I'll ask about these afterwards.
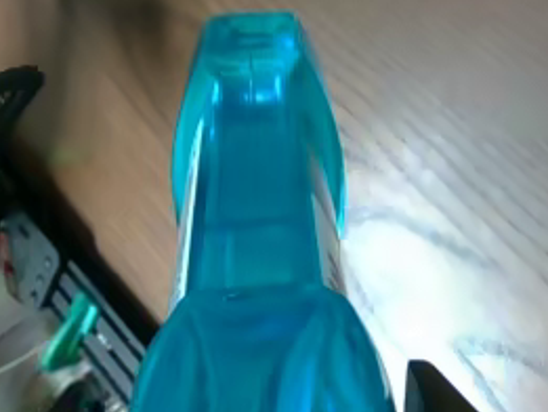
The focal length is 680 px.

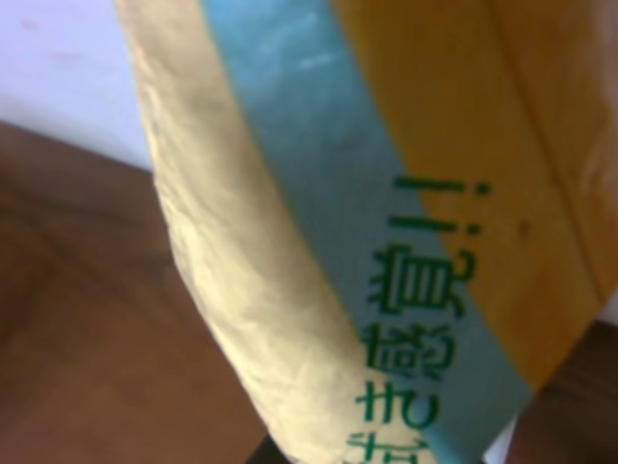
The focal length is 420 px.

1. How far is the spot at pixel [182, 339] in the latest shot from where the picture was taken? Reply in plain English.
Around 367mm.
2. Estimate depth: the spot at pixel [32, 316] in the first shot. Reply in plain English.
The camera is 532mm from the spot at pixel [32, 316] in the first shot.
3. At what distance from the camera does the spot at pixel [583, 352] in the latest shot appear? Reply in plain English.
Close to 302mm.
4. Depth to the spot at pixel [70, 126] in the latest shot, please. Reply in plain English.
Depth: 543mm.
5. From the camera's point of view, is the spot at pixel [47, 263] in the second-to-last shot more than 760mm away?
No
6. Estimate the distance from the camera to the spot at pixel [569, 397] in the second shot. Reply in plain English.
Its depth is about 285mm.
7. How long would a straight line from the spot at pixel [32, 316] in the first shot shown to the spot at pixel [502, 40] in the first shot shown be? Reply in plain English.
About 400mm.
